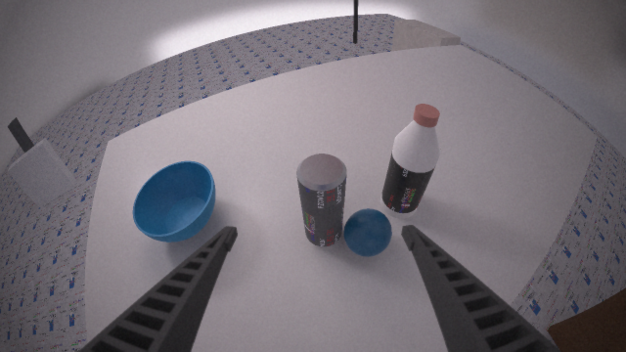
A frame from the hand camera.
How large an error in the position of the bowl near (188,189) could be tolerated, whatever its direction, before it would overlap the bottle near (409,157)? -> 24.9 centimeters.
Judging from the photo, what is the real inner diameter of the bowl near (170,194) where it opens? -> 14.0 centimeters.
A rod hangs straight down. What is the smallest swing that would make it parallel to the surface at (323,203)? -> 0°.
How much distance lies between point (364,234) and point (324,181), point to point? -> 9.1 centimeters.
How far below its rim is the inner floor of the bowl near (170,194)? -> 5.8 centimeters.
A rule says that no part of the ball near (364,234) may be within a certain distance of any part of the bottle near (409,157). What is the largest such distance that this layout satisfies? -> 3.2 centimeters.
